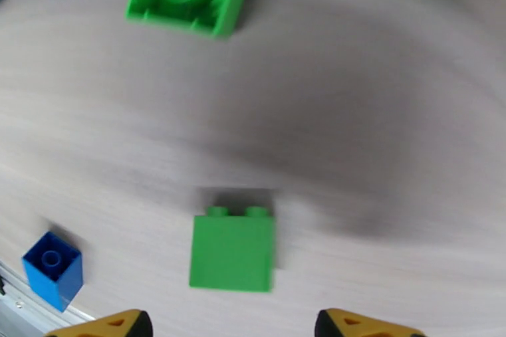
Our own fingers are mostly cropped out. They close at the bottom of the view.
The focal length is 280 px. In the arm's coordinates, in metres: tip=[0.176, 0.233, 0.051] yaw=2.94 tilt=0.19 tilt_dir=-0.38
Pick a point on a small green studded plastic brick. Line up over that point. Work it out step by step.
Small green studded plastic brick: at (232, 252)
Going straight down, the gripper lands at: (259, 255)
Offset right in the image ~ -0.008 m
Offset up in the image ~ 0.017 m
Image right, in the arm's axes = (cos(yaw), sin(yaw)) = (cos(2.94), sin(2.94)) = (-0.980, 0.200)
Image up, in the arm's axes = (-sin(yaw), cos(yaw)) = (-0.200, -0.980)
Move = offset right * image right + offset up * image up = -0.008 * (-0.980, 0.200) + 0.017 * (-0.200, -0.980) = (0.004, -0.018) m
New position = tip + move = (0.176, 0.233) + (0.004, -0.018) = (0.180, 0.215) m
Length of the move = sqrt(0.004**2 + (-0.018)**2) = 0.018 m
Lined up before the move (within 0.02 m)? 0.018 < 0.02, so yes
